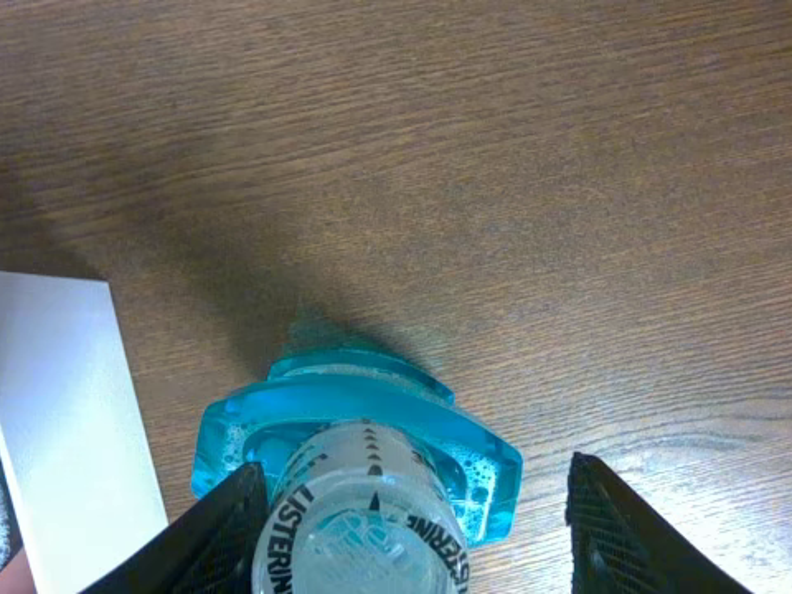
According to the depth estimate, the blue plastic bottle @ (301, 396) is 12.5 cm from the camera.
